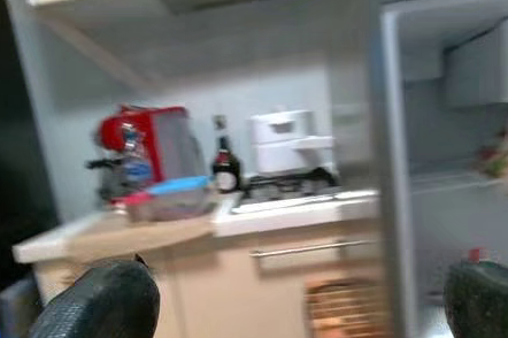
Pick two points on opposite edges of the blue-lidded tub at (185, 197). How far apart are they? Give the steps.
Actual span ~ 12.7 cm
Endpoints: (153, 203), (209, 193)
Apparent span = sqrt((209 - 153)**2 + (203 - 193)**2) = 57 px
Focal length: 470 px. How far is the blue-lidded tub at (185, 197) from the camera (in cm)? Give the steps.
Depth = focal length * actual span / apparent span = 470 * 12.7 / 57 = 104.7 cm
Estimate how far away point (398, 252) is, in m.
0.602
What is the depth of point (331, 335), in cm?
82.2
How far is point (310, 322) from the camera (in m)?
0.967
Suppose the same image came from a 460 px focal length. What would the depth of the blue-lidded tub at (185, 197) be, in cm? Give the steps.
Depth = focal length * actual span / apparent span = 460 * 12.7 / 57 = 102.5 cm
